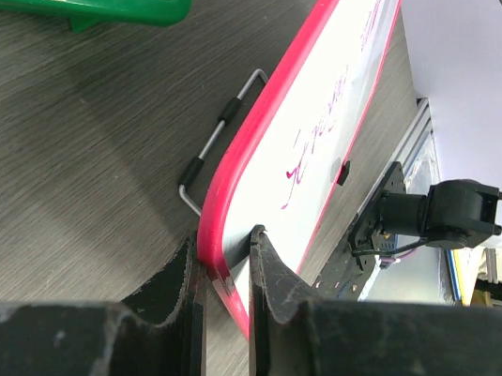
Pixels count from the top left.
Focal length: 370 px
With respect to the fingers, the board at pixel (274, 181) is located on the right.
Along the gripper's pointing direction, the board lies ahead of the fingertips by 0.7 in.
